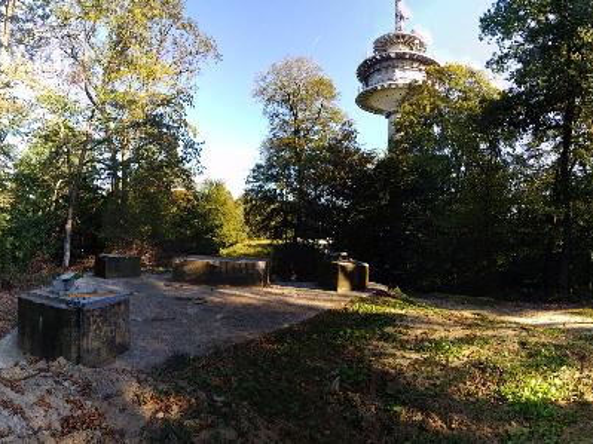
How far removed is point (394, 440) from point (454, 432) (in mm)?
583

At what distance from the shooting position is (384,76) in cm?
2728

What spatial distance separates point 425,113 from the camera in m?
17.5

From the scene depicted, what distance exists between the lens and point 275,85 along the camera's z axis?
17.5 metres

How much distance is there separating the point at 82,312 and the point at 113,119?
408 inches

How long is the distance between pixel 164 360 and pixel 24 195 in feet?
40.2

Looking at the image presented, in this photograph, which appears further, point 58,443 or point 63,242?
point 63,242

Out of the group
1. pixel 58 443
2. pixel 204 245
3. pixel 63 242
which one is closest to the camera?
pixel 58 443

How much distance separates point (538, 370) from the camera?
17.8 ft

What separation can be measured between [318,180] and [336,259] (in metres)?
5.03

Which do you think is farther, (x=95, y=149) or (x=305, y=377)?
(x=95, y=149)

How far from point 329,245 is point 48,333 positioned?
1366 cm

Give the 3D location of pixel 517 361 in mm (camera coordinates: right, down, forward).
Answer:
(2805, 1808, 5719)

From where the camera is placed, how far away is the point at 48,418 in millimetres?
3466

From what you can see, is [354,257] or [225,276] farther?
[354,257]

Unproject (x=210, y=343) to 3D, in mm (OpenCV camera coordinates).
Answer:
(-1334, 1860, 6028)

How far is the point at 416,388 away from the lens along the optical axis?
4.90 meters

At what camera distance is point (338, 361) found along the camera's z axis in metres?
5.62

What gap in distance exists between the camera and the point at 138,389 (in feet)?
14.0

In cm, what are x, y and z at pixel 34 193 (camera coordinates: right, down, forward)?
(-978, -106, 1381)

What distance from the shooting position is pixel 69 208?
13.9 meters

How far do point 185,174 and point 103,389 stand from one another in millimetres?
12936

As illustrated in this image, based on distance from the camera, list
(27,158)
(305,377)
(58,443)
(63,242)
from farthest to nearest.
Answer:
(63,242) > (27,158) > (305,377) > (58,443)
